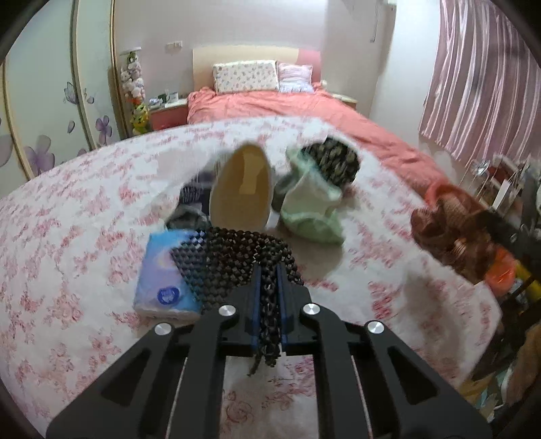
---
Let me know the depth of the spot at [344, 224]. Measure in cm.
Around 21.4 cm.
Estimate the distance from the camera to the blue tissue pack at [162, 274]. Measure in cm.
Around 13.4 cm.
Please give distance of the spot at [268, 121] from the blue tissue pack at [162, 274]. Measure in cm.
Around 40.3 cm.
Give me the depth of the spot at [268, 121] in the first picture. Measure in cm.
Around 43.1 cm.
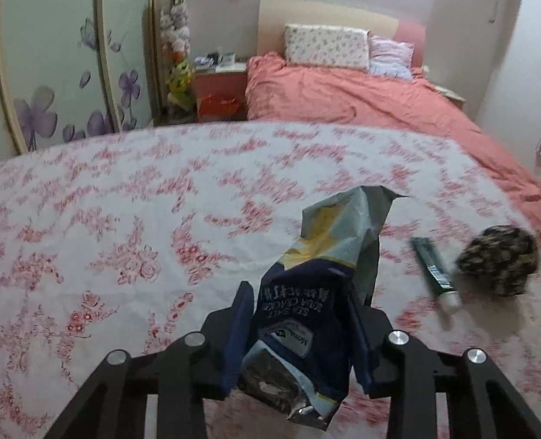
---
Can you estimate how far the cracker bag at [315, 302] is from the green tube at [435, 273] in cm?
Around 13.9 cm.
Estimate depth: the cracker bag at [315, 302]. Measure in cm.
Around 9.9 cm.
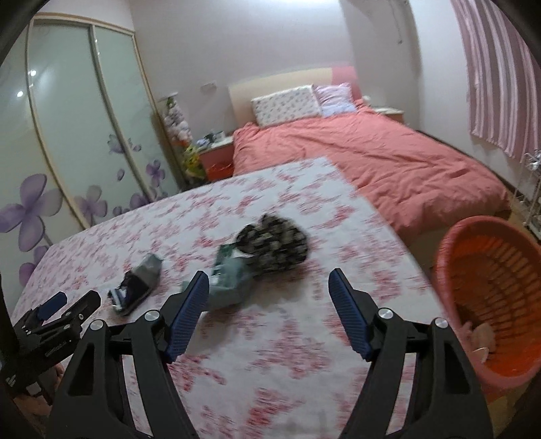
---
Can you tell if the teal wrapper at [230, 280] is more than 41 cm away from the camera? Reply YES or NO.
NO.
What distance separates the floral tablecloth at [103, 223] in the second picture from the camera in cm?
Around 22.3 cm.
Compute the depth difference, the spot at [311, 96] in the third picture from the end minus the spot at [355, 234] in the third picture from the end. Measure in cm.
Around 160.0 cm.
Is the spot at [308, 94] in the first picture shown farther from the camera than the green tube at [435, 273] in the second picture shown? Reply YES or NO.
YES.
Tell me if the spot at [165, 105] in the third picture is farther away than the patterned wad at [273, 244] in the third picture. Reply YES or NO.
YES.
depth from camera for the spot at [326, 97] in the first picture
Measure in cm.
Around 184.2 cm.
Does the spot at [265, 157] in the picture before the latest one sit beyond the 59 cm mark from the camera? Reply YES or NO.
NO.
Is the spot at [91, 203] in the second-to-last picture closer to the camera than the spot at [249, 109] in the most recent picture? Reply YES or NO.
YES.
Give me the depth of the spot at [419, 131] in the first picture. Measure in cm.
Around 195.5 cm.
